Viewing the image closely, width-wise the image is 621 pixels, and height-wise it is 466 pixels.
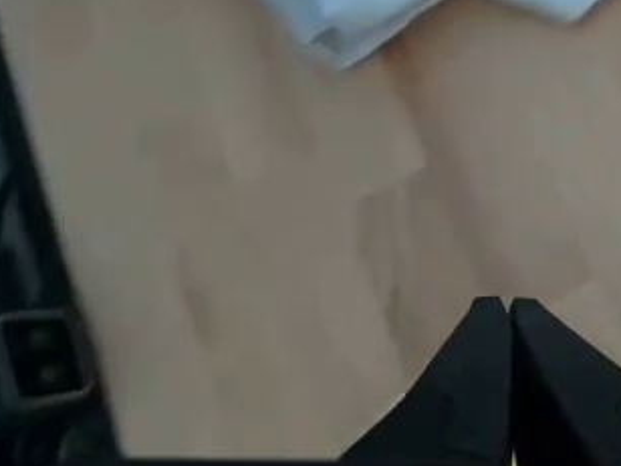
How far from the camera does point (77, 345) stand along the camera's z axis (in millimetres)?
348

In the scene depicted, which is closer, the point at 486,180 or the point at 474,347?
the point at 474,347

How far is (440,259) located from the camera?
0.293 metres

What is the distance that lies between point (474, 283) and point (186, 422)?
6.16 inches

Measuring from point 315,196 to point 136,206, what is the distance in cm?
10.0

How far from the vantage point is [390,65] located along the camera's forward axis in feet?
1.027

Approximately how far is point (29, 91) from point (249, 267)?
17.1 cm

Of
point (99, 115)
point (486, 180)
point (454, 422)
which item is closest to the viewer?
point (454, 422)

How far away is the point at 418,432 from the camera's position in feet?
0.202

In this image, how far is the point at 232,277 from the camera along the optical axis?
0.335 meters

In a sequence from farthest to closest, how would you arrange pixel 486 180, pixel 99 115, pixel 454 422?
pixel 99 115, pixel 486 180, pixel 454 422

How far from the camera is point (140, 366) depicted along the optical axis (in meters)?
0.350

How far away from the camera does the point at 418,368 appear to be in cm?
29.2

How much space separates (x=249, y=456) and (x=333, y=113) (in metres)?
0.168

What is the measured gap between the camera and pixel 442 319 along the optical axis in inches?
11.41

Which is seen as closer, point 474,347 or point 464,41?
point 474,347

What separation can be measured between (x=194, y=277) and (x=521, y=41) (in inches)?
7.73

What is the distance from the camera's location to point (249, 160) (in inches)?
13.32

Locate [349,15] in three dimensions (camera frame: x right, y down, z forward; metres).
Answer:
(0.017, -0.093, 0.278)

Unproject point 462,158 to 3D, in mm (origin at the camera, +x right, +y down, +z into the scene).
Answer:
(70, -34, 294)

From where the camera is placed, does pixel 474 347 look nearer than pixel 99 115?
Yes

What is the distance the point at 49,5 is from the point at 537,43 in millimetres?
277

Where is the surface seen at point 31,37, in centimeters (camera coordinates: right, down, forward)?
(-15.4, -11.1, 40.3)
